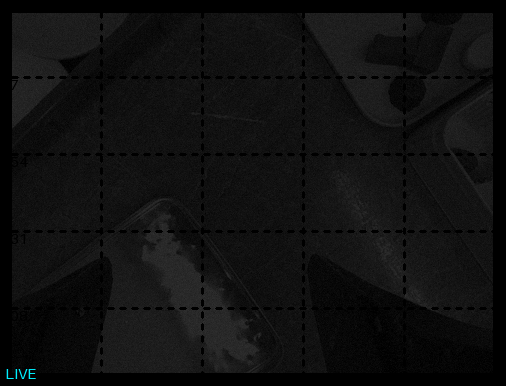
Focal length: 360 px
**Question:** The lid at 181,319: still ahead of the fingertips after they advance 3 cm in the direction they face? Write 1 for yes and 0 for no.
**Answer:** 1

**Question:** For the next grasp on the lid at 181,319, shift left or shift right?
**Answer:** left

